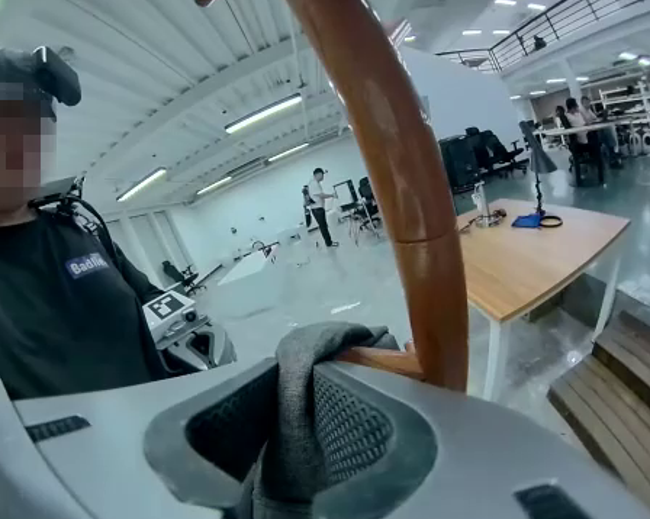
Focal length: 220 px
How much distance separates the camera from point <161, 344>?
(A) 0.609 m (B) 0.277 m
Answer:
(B) 0.277 m
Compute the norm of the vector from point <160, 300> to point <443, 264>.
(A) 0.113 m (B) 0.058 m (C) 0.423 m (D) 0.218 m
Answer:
(C) 0.423 m
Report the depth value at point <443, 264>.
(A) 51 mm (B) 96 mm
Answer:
(B) 96 mm
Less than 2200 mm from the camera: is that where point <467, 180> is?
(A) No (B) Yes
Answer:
(A) No
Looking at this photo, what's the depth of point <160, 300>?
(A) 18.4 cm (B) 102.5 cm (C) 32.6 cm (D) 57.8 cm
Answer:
(C) 32.6 cm
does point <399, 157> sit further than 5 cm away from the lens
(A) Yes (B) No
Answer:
(A) Yes
